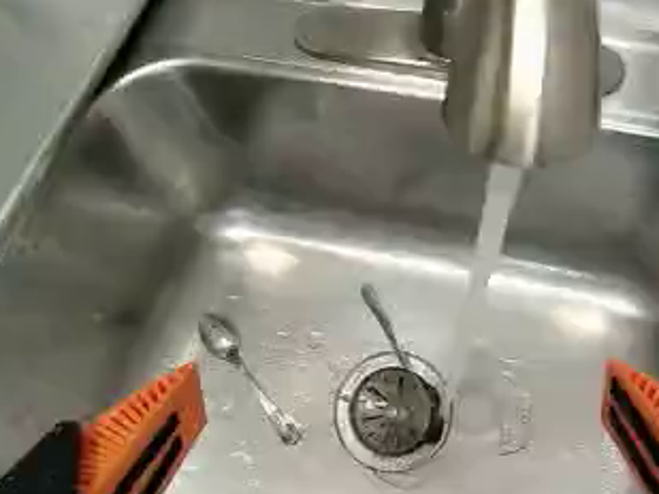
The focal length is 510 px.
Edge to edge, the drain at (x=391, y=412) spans 0.11 m.
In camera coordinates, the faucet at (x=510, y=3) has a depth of 0.15 m.
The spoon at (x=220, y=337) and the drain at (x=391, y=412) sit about 0.19 m from each other.
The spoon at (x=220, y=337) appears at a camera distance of 0.51 m.
